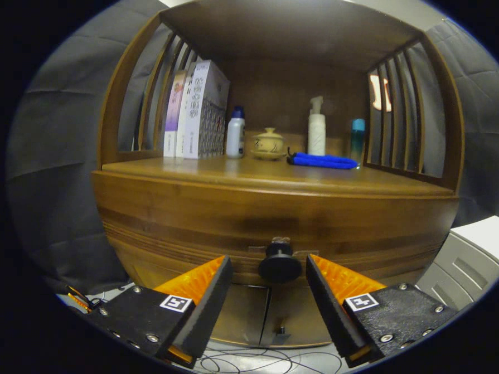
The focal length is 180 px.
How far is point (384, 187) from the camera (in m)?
0.18
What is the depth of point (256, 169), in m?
0.25
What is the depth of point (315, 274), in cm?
11.0
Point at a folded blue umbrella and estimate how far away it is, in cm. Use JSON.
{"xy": [323, 160], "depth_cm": 35.2}
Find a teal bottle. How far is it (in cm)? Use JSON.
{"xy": [357, 138], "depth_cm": 41.5}
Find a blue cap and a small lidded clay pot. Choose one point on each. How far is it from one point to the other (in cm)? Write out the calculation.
Blue cap: pixel (238, 112), depth ≈ 38.4 cm
Small lidded clay pot: pixel (268, 144), depth ≈ 39.3 cm
Offset across the image ≈ 10.9 cm
Depth offset = 39.3 - 38.4 = 0.9 cm
Distance = sqrt(offset across the image^2 + depth offset^2) = sqrt(10.9^2 + 0.9^2) = 10.9 cm
